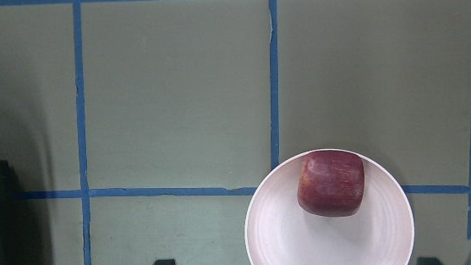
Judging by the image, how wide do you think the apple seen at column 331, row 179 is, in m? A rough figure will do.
0.07 metres
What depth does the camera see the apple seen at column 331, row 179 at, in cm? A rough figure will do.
40 centimetres
